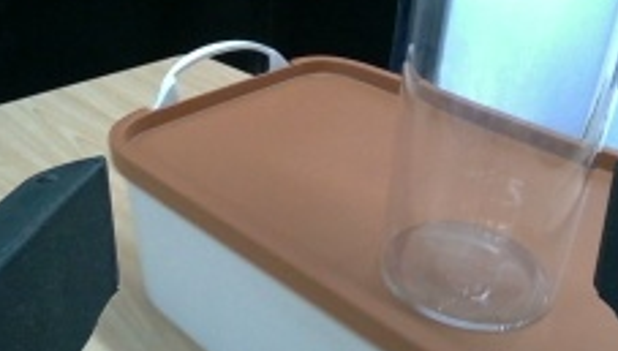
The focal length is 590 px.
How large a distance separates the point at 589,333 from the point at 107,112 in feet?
1.463

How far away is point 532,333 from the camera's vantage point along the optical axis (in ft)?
0.612

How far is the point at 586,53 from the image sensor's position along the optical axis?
6.04 inches

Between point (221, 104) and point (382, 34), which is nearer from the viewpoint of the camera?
point (221, 104)

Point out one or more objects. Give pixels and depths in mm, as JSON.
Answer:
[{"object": "jar", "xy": [505, 156], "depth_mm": 165}, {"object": "lid", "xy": [300, 170], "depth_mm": 275}]

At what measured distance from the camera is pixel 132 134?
0.290m

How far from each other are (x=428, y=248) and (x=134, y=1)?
1.373m

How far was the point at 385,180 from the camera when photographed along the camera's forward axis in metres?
0.271

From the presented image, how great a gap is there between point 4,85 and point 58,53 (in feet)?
0.449

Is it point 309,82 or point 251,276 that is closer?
point 251,276

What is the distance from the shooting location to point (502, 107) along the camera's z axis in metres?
0.161

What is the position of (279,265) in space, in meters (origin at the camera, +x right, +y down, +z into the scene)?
(-0.011, 0.032, 0.211)

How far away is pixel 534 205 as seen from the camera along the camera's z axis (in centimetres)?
17.1

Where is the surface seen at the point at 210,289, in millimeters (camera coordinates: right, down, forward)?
(-44, 51, 266)

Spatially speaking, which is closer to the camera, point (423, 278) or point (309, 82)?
point (423, 278)

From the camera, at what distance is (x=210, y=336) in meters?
0.284

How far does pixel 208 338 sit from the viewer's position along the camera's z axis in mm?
290
